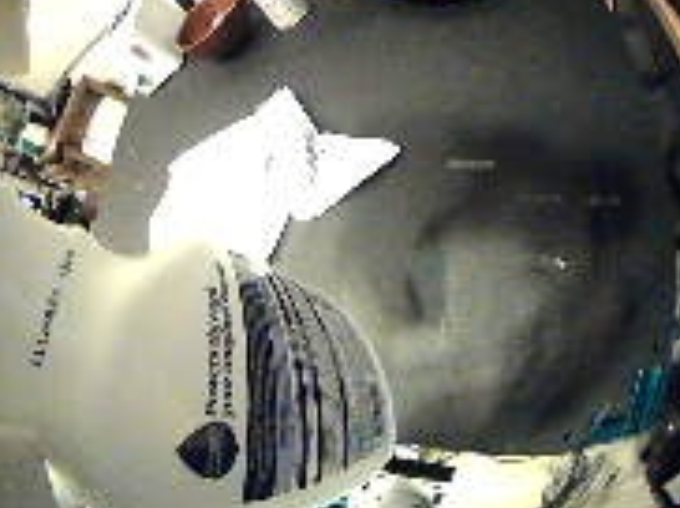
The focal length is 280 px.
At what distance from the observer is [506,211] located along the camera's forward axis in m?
0.270

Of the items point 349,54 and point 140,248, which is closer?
point 349,54

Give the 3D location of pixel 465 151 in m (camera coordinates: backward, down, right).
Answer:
(-0.288, -0.110, 0.144)

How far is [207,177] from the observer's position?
394 mm

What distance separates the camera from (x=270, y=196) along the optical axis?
0.359 meters

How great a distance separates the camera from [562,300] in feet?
0.803

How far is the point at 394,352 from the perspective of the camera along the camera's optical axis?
0.309m

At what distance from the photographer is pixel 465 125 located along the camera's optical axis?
0.945ft

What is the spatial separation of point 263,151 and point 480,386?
357 millimetres

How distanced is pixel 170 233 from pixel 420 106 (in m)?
0.458

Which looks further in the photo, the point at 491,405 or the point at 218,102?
the point at 218,102

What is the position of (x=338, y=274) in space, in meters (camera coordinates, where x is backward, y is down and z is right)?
(-0.339, 0.025, -0.002)

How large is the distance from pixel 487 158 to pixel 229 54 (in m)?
0.541

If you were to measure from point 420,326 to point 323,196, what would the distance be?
186 mm

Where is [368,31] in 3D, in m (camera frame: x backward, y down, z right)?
(-0.343, -0.337, 0.047)

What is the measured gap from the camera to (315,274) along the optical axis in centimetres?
35.0

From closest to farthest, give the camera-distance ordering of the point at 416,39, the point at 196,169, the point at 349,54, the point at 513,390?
the point at 513,390 < the point at 416,39 < the point at 349,54 < the point at 196,169

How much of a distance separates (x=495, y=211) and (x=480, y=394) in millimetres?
193

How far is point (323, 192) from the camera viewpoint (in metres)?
0.335

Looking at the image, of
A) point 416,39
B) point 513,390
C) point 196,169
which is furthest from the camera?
point 196,169

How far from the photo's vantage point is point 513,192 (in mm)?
267

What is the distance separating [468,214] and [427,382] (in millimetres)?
185

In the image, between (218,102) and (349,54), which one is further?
(218,102)
